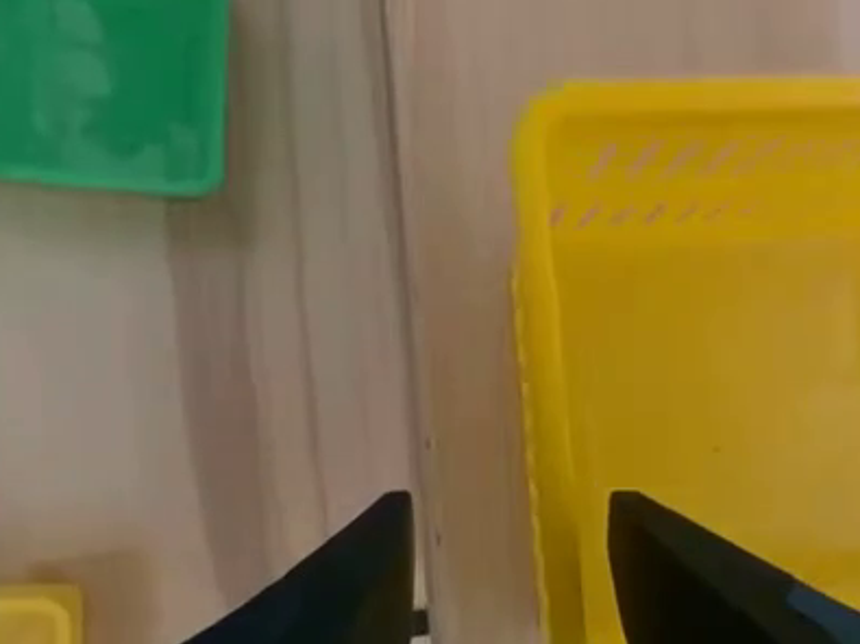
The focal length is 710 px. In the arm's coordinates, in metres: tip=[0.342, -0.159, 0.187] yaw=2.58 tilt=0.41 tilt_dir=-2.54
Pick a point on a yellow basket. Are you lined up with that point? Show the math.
Yellow basket: pixel (839, 264)
Where the gripper would land: (520, 516)
Offset right in the image: about 0.094 m
Offset up in the image: about 0.052 m
Image right, in the arm's axes = (cos(yaw), sin(yaw)) = (cos(2.58), sin(2.58)) = (-0.846, 0.533)
Image up, in the arm's axes = (-sin(yaw), cos(yaw)) = (-0.533, -0.846)
Move = offset right * image right + offset up * image up = 0.094 * (-0.846, 0.533) + 0.052 * (-0.533, -0.846) = (-0.107, 0.006) m
Target = tip + move = (0.342, -0.159) + (-0.107, 0.006) = (0.235, -0.153) m
Length of the move = sqrt((-0.107)^2 + 0.006^2) = 0.107 m
Lined up (within 0.02 m)? 0.107 >= 0.02, so no
